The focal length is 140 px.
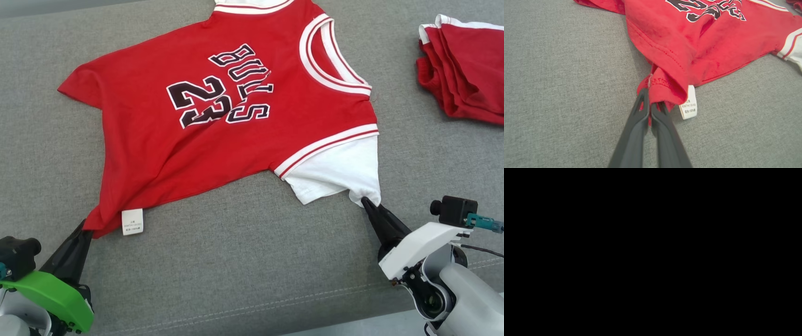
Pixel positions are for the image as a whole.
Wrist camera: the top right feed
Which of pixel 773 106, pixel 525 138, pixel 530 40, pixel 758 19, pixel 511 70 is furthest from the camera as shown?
pixel 758 19

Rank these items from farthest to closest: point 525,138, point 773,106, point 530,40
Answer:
point 773,106, point 530,40, point 525,138

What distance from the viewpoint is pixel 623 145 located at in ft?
0.199

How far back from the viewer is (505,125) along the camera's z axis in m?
0.107

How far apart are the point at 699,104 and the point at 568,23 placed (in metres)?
0.195

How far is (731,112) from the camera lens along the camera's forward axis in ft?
0.527

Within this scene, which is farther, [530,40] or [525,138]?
[530,40]

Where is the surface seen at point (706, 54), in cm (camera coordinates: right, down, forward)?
(6.9, -3.9, 19.1)

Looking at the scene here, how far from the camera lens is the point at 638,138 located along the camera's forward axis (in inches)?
2.59

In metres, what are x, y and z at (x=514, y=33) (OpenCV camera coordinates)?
(-0.171, -0.062, 0.158)

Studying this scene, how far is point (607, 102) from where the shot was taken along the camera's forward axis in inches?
5.34

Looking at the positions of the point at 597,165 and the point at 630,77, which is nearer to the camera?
the point at 597,165

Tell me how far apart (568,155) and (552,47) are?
121mm

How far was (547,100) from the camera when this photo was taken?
0.124 metres

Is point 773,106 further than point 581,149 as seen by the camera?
Yes

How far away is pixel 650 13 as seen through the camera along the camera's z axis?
0.167 m

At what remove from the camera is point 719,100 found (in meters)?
0.164

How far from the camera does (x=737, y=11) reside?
0.245 metres

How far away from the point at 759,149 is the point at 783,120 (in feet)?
0.184

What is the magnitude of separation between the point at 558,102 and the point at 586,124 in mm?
35

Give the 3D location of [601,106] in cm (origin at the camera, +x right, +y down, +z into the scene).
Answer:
(-4.9, 2.2, 13.2)

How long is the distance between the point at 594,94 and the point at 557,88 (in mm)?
37

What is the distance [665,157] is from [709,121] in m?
0.103
